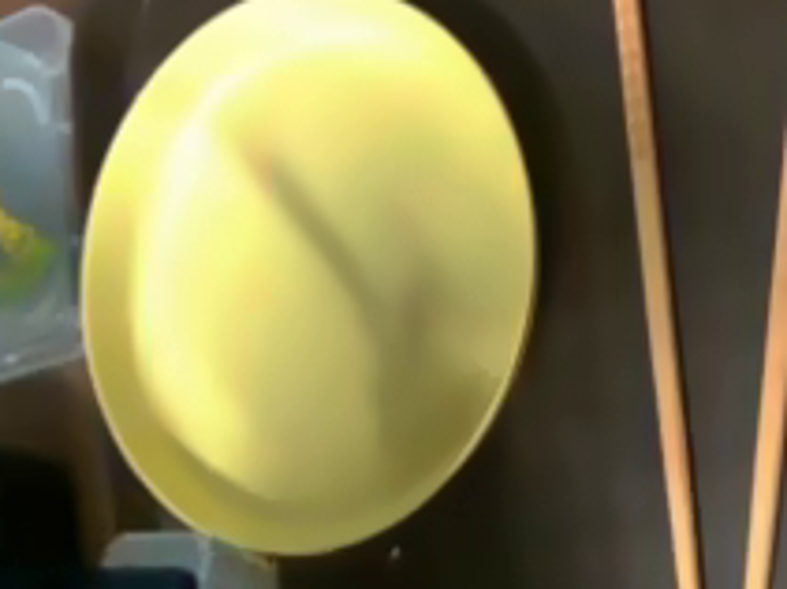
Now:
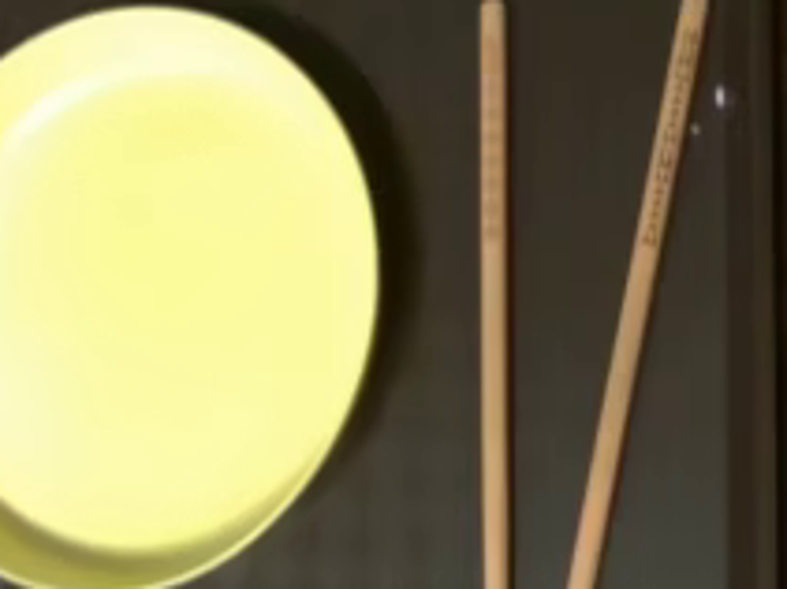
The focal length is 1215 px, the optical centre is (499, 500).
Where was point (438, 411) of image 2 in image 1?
[606, 339]
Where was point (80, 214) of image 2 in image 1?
[254, 194]
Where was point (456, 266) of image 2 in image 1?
[609, 192]
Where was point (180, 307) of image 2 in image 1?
[354, 270]
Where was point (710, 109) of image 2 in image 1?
out of view
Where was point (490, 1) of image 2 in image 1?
out of view
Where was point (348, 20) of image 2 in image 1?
out of view
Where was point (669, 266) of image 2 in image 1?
out of view
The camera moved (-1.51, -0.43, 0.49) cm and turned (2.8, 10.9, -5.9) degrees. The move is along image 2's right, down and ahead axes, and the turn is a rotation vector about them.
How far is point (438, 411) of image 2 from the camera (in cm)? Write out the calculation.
In image 1: (606, 339)
Lens distortion: small
Without the rotation = (606, 339) rotated by (-2.8, -10.9, 5.9) degrees = (387, 399)
Shift in x = 387 − 438 = -51 px
Pixels from centre = 387 − 499 = -112 px
Depth = (focal length × move right − pixels from centre × move ahead) ÷ shift = (1215 × (-1.51) − (-112) × 0.49) ÷ (-51) = (-1834.65 − (-54.88)) ÷ (-51) = -1779.77 ÷ (-51) = 34.9 cm
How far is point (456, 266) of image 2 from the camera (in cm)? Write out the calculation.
In image 1: (609, 192)
Lens distortion: small
Without the rotation = (609, 192) rotated by (-2.8, -10.9, 5.9) degrees = (405, 256)
Shift in x = 405 − 456 = -51 px
Pixels from centre = 405 − 499 = -94 px
Depth = (focal length × move right − pixels from centre × move ahead) ÷ shift = (1215 × (-1.51) − (-94) × 0.49) ÷ (-51) = (-1834.65 − (-46.06)) ÷ (-51) = -1788.59 ÷ (-51) = 35.1 cm
